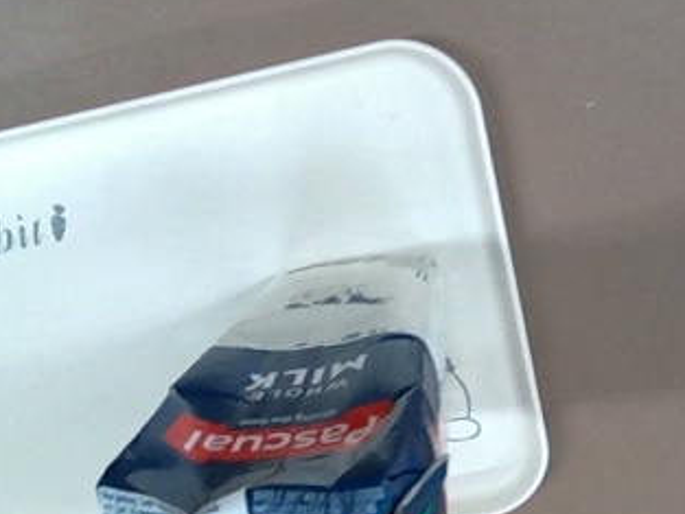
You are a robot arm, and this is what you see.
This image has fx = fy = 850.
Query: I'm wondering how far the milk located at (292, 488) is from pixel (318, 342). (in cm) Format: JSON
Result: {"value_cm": 9.2}
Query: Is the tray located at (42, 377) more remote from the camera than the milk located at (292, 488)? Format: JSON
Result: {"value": true}
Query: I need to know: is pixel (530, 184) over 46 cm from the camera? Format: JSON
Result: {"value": false}
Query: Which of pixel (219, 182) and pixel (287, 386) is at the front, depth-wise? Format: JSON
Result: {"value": "pixel (287, 386)"}
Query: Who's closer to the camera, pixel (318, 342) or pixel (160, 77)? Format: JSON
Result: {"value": "pixel (318, 342)"}
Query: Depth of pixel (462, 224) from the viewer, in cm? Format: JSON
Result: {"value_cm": 35.7}
